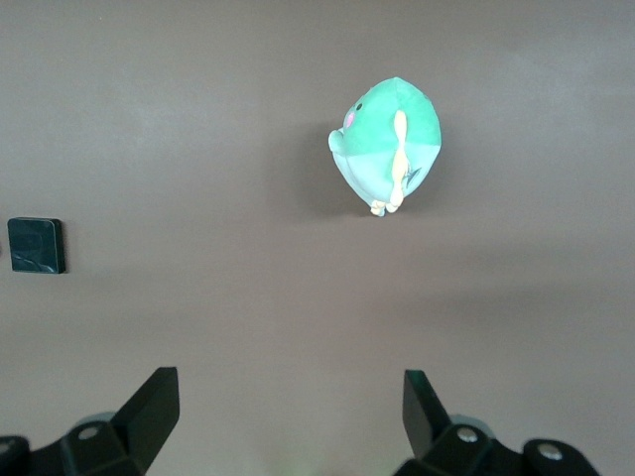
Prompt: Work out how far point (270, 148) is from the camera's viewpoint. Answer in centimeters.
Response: 55.6 centimeters, roughly.

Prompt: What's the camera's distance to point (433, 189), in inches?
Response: Maybe 22.1 inches.

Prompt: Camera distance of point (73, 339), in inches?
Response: Point (73, 339) sits about 24.3 inches away.

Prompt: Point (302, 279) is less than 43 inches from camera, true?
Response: yes

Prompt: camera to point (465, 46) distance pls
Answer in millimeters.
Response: Maybe 525 millimeters.

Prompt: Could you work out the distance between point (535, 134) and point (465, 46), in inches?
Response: Roughly 6.3 inches.

